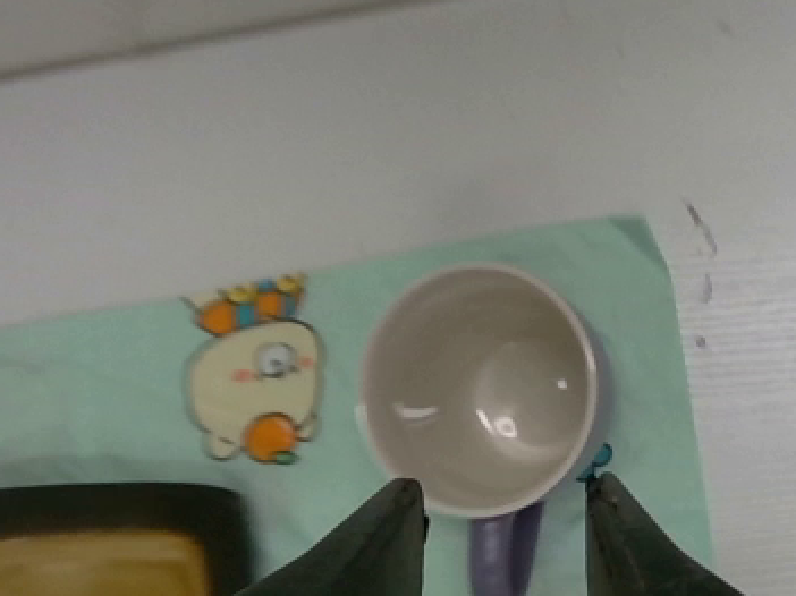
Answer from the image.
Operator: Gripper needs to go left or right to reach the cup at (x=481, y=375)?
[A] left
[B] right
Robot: A
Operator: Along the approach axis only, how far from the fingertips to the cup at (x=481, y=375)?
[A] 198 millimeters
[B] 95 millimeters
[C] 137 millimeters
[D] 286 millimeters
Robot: C
